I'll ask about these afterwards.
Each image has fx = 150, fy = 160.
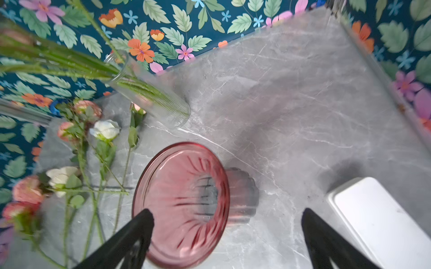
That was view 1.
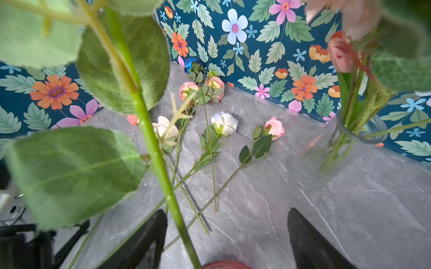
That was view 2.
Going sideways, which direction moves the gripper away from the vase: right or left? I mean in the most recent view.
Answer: left
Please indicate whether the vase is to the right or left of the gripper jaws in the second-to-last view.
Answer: left
